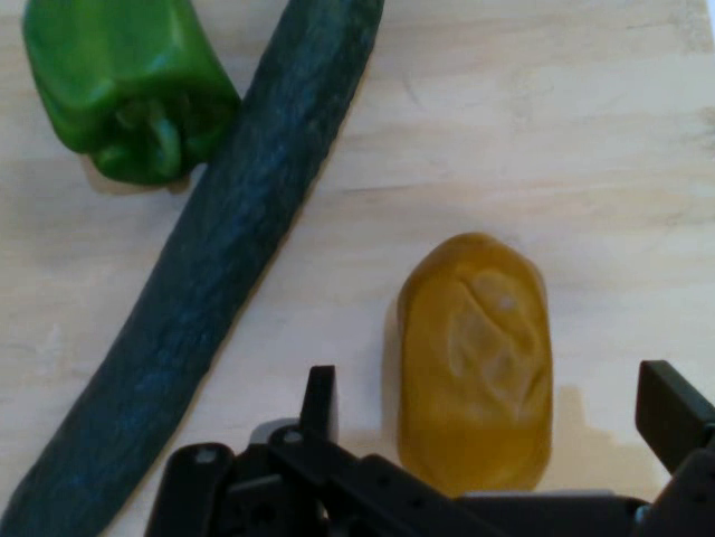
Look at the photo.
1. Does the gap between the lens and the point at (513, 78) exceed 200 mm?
Yes.
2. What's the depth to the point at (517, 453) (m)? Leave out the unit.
0.201
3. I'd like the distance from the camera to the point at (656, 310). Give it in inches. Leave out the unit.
10.4
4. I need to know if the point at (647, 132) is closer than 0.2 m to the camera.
No.
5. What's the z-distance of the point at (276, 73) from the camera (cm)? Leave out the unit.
25.3
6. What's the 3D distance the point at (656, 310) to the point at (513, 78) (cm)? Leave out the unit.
11.2
